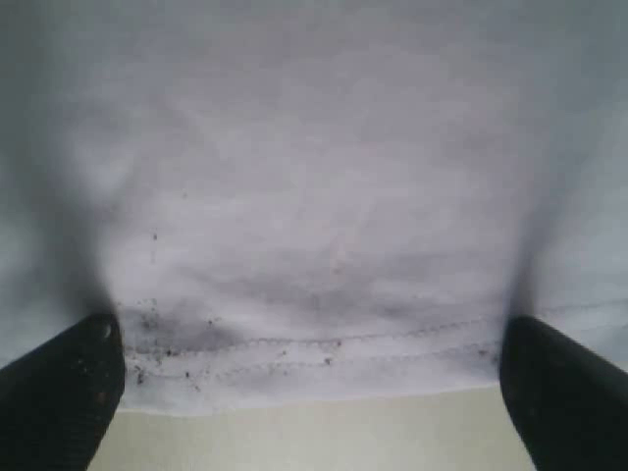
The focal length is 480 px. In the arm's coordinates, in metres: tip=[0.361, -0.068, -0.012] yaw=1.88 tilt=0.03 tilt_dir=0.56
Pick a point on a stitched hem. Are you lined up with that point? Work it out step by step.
Stitched hem: pixel (324, 358)
Where the gripper would land: (310, 342)
Error right in the image ≈ 0.004 m
Error up in the image ≈ -0.004 m
Image right, in the arm's axes = (cos(yaw), sin(yaw)) = (cos(1.88), sin(1.88)) = (-0.304, 0.953)
Image up, in the arm's axes = (-sin(yaw), cos(yaw)) = (-0.953, -0.304)
Move = error right × image right + error up × image up = 0.004 × (-0.304, 0.953) + (-0.004) × (-0.953, -0.304) = (0.003, 0.005) m
New position = tip + move = (0.361, -0.068) + (0.003, 0.005) = (0.364, -0.063) m
Distance to move = √(0.003² + 0.005²) = 0.006 m
Lined up (within 0.02 m)? 0.006 < 0.02, so yes
